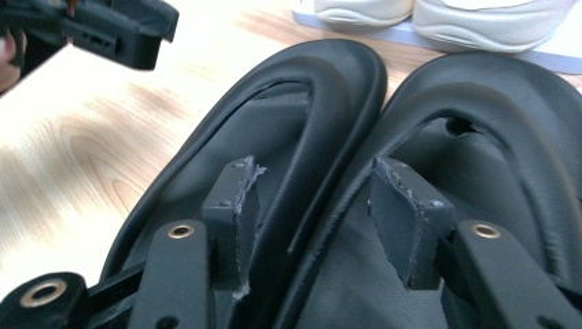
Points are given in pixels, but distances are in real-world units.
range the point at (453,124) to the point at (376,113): 4.4 centimetres
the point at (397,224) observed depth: 8.4 centimetres
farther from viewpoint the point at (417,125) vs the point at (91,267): The point at (91,267)
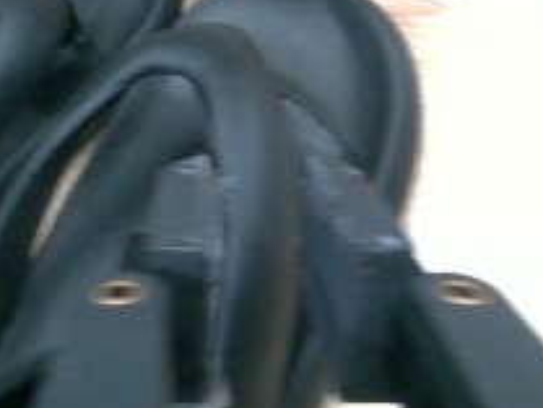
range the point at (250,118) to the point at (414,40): 11.3 centimetres
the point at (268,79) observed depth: 16.3 centimetres
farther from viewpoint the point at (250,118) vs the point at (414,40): The point at (414,40)
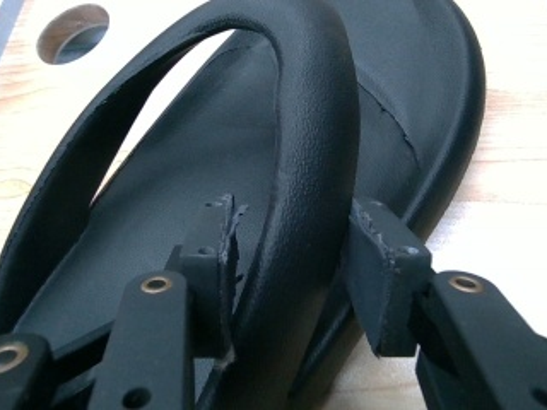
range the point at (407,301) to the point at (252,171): 9.1 centimetres
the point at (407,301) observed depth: 7.3 centimetres
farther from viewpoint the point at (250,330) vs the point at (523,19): The point at (523,19)
